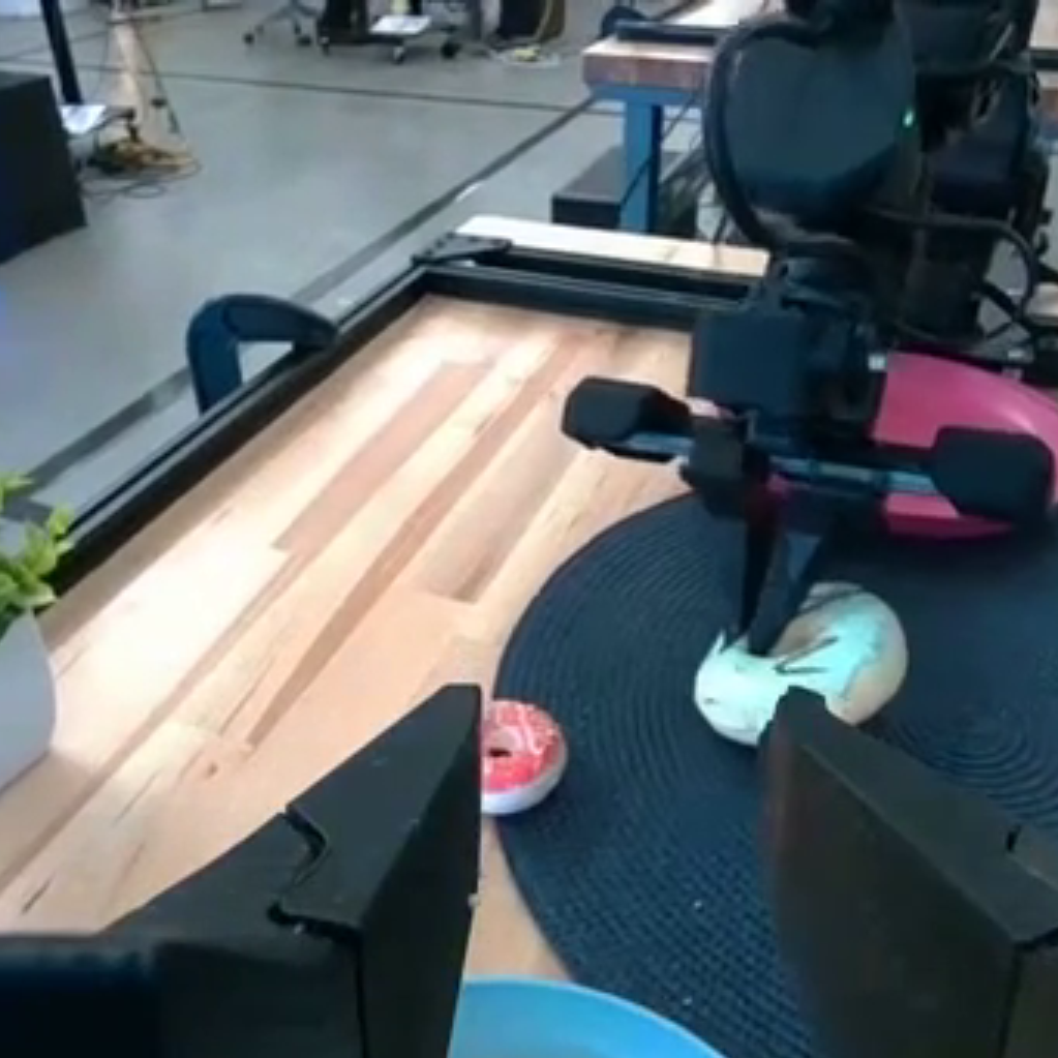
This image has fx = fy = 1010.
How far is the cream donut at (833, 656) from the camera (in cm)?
42.6
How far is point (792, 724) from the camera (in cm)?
9.5
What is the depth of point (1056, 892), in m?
0.063
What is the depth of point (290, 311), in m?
0.669
